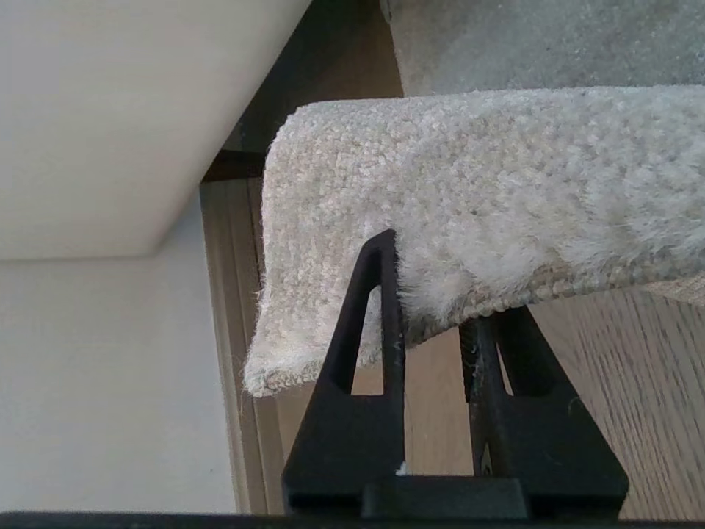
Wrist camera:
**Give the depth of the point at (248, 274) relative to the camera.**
Roughly 0.733 m from the viewpoint.

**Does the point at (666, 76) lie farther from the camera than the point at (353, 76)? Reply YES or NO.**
NO

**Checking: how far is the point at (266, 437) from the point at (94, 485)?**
0.210 m

